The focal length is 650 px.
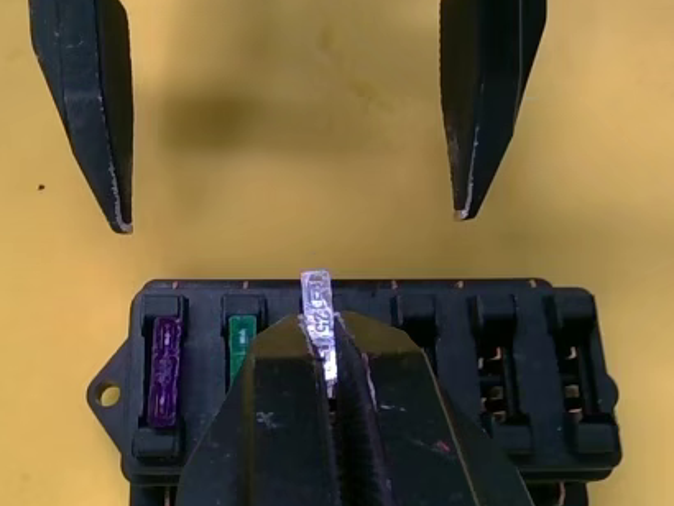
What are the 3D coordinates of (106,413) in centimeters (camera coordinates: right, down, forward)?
(-4.6, 3.2, 12.4)

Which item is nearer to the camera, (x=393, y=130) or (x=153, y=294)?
(x=153, y=294)

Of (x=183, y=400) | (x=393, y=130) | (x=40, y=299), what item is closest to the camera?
(x=183, y=400)

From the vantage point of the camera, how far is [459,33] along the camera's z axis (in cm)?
13.6

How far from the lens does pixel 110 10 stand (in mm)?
125

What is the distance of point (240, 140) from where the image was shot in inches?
6.60

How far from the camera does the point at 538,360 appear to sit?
126 mm

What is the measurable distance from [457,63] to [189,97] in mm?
72

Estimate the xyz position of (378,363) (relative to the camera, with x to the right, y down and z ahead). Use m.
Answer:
(0.005, 0.013, 0.076)

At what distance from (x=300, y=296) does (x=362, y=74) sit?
8.0 centimetres

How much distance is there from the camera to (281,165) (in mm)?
167

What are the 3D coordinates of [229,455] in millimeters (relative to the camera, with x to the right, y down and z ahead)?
(-11, 21, 65)

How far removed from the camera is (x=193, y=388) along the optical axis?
0.381 ft

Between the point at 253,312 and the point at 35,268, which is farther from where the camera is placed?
the point at 35,268

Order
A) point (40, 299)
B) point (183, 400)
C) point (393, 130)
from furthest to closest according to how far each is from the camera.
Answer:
1. point (393, 130)
2. point (40, 299)
3. point (183, 400)

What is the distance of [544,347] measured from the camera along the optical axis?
127 millimetres

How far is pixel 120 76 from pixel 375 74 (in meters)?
0.076

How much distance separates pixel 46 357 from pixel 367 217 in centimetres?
8.4

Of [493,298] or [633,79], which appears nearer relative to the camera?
[493,298]

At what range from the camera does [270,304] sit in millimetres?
125

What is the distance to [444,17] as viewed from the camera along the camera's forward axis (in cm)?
14.2

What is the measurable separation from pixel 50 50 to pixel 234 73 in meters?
0.064

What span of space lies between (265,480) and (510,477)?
0.026 meters
